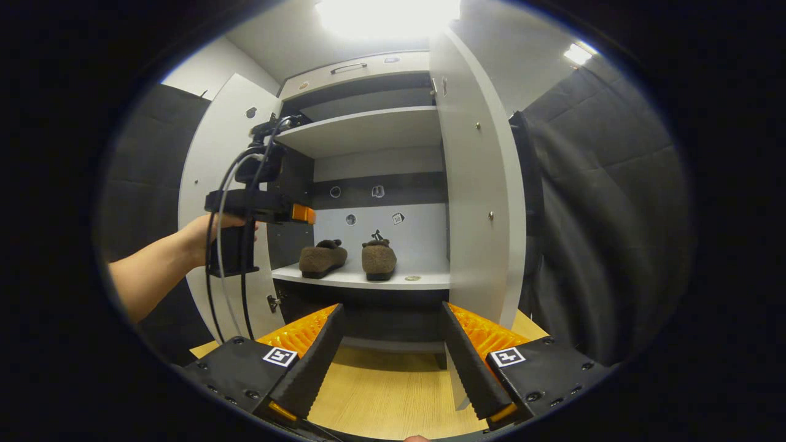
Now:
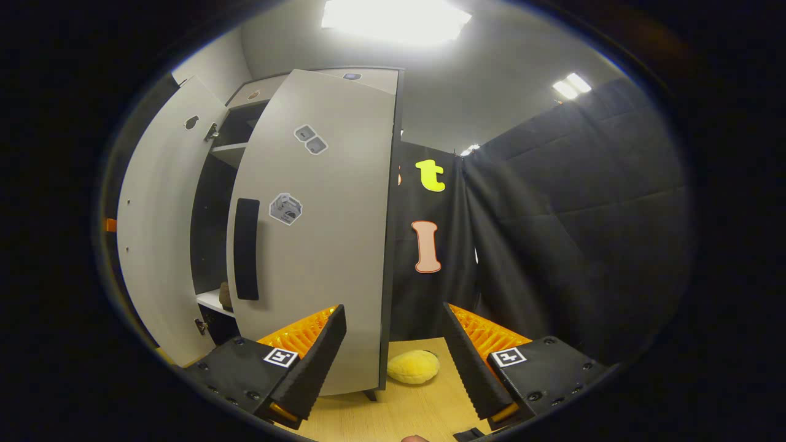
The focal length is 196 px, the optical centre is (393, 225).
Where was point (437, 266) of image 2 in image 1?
hidden
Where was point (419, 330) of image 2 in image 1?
hidden
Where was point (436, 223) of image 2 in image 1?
hidden
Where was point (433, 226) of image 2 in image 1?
hidden
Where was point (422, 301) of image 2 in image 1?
hidden
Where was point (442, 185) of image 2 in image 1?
hidden
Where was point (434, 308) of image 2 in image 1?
hidden
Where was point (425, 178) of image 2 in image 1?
hidden
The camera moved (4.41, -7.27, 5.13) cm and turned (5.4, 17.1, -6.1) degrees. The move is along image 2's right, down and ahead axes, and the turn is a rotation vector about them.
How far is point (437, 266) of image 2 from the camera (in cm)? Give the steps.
Same point in image 1: hidden, so can't triangulate
Depth: about 96.7 cm
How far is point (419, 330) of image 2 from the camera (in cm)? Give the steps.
Same point in image 1: hidden, so can't triangulate
Depth: about 90.5 cm
